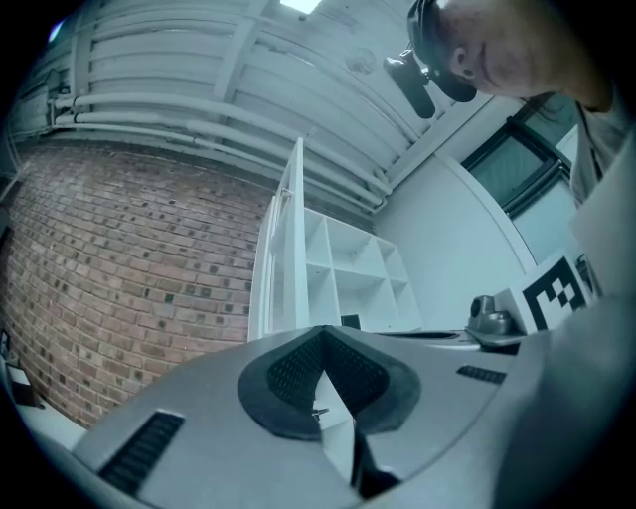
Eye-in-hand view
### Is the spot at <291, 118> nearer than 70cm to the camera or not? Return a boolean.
false

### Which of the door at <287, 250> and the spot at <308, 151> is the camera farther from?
The spot at <308, 151> is further.

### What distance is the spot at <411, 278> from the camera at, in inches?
I'd estimate 48.8in.

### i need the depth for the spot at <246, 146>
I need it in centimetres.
About 93.4cm from the camera.

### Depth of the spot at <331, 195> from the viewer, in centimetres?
Close to 146.9cm.

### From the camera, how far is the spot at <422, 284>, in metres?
Estimated at 1.140m.

